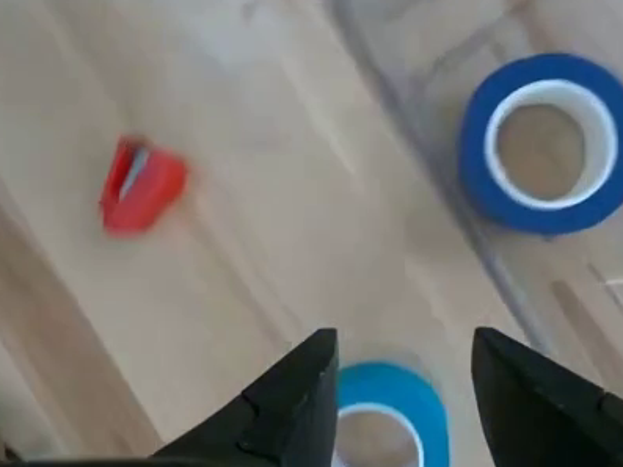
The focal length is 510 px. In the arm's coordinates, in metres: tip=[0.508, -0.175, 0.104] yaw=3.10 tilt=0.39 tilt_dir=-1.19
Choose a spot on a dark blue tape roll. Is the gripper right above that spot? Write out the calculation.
Dark blue tape roll: pixel (548, 66)
Where the gripper would land: (429, 306)
Offset right in the picture: about 0.040 m
Offset up in the picture: about 0.084 m
Picture right, in the arm's axes = (cos(yaw), sin(yaw)) = (cos(3.10), sin(3.10)) = (-0.999, 0.042)
Picture up, in the arm's axes = (-sin(yaw), cos(yaw)) = (-0.042, -0.999)
Move = offset right * picture right + offset up * picture up = 0.040 * (-0.999, 0.042) + 0.084 * (-0.042, -0.999) = (-0.043, -0.082) m
Target = tip + move = (0.508, -0.175) + (-0.043, -0.082) = (0.465, -0.257) m
Distance to move = sqrt((-0.043)^2 + (-0.082)^2) = 0.093 m
Lined up (within 0.02 m)? 0.093 >= 0.02, so no
